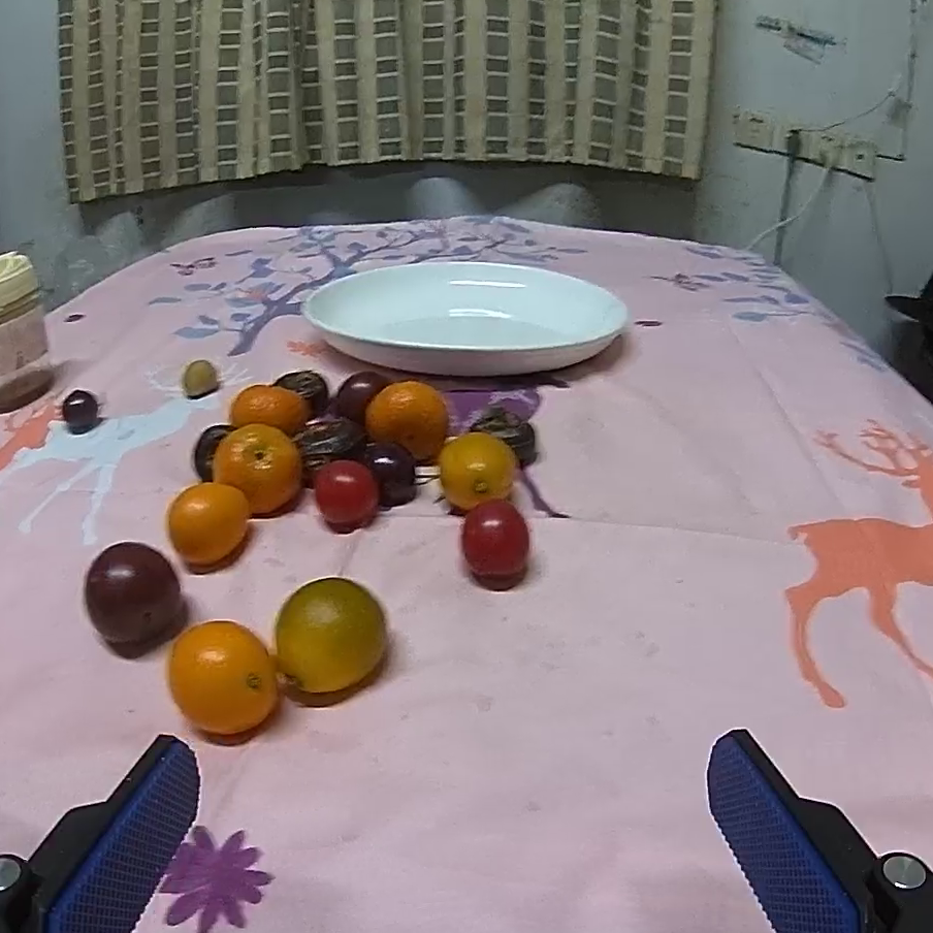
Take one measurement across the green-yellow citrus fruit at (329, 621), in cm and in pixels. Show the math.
Physical size ≈ 4.0 cm
Edge pixels: (325, 578), (336, 698)
Size in the image = √((336 − 325)² + (698 − 578)²) = 121 px
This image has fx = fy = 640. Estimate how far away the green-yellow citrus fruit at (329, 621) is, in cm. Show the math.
Depth = focal length × physical size / size in the image = 640 × 4.0 / 121 = 21.2 cm
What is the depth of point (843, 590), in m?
0.248
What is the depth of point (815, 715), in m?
0.196
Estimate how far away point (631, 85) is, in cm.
89.9
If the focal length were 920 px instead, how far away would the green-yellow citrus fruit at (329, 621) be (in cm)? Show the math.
Depth = focal length × physical size / size in the image = 920 × 4.0 / 121 = 30.4 cm
